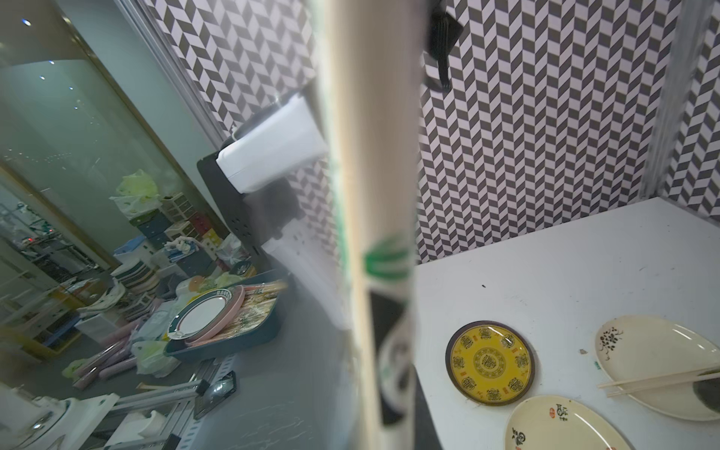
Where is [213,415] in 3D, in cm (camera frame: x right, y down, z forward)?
(-36.5, 36.6, 54.6)

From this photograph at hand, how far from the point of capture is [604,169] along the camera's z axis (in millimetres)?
613

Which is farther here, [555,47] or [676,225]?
[676,225]

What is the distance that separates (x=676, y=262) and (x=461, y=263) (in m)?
0.417

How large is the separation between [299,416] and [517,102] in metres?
0.749

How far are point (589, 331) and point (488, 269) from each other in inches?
8.99

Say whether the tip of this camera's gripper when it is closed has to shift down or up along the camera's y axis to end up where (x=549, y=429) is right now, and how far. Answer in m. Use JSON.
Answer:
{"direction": "down", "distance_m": 0.209}

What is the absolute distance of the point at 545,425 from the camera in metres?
0.366

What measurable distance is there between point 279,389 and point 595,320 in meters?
0.645

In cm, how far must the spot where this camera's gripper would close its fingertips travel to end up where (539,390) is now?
44.4

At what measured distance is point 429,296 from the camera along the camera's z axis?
63.0cm

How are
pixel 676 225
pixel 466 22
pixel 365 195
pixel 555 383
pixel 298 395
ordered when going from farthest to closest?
pixel 676 225 > pixel 298 395 > pixel 466 22 > pixel 555 383 > pixel 365 195

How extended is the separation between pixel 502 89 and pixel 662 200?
521 millimetres

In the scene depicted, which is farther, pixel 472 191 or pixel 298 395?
pixel 472 191

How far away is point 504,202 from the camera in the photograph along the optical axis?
0.653 meters

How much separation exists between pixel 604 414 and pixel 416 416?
47.3cm

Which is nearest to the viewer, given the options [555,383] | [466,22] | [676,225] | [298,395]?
[555,383]

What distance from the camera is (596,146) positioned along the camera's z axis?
58.4 centimetres

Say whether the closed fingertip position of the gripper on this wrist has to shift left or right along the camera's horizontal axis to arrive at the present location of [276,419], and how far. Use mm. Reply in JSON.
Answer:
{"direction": "left", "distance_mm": 208}

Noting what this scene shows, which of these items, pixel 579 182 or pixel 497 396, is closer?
pixel 497 396

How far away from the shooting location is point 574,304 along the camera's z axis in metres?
0.500

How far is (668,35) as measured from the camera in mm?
478

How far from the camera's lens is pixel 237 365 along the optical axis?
0.634 metres

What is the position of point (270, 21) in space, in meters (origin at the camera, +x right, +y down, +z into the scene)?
(-0.209, -0.382, 0.477)

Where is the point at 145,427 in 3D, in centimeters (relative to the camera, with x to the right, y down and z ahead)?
(-53.1, 40.0, 56.2)

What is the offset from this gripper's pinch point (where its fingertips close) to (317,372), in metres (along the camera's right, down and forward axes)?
(-0.140, 0.231, 0.456)

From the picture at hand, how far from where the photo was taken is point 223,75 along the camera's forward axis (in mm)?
521
